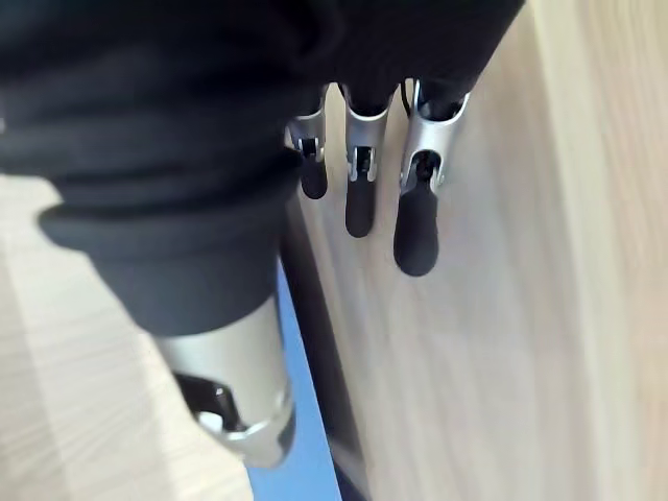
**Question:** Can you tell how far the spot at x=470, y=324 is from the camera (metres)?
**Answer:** 0.13 m

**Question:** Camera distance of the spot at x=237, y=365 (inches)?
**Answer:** 2 in

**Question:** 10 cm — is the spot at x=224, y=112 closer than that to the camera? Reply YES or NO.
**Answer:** YES

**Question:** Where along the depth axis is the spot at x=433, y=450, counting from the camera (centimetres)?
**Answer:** 15 cm

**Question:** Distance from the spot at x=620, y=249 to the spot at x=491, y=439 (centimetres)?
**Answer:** 9 cm

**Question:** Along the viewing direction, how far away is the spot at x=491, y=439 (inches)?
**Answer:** 5 in

